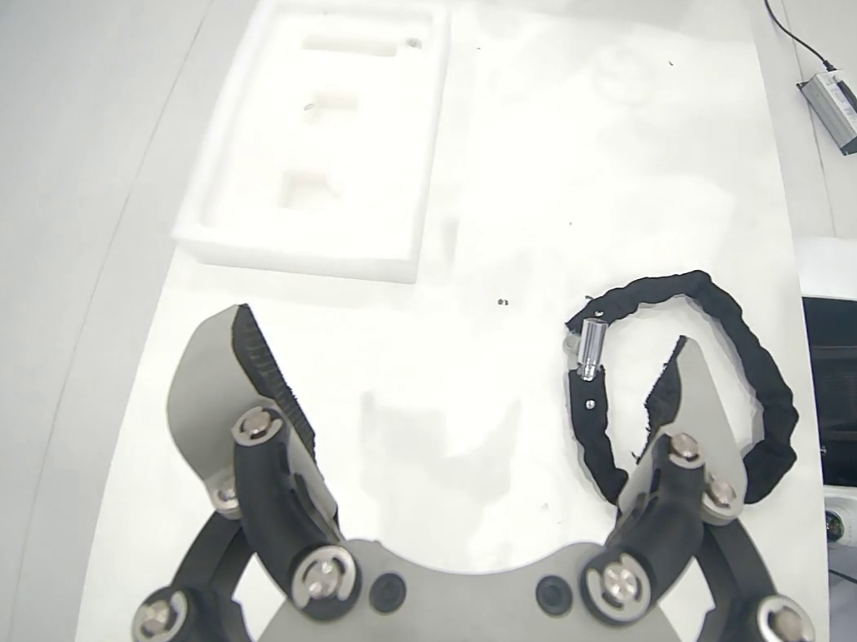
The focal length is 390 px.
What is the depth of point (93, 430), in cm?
83.1
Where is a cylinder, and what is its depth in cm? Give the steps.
Location: (588, 348)
Endpoints: (585, 380), (595, 318)
Apparent span = sqrt((595 - 585)**2 + (380 - 318)**2) = 63 px
Real span ~ 5.0 cm
Depth = focal length * real span / apparent span = 390 * 5.0 / 63 = 31.0 cm
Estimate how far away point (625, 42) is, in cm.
44.9
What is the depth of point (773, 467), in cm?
29.6
